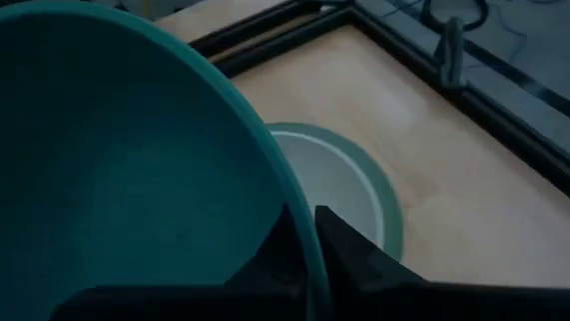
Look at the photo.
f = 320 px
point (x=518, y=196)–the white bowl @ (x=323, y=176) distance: 17.9 centimeters.
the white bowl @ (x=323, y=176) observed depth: 28.1 centimeters.
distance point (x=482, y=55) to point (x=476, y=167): 125.8 centimeters.
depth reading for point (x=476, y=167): 31.5 centimeters.
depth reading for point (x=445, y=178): 31.1 centimeters.
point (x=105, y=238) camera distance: 13.2 centimeters.
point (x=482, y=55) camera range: 132.9 centimeters.
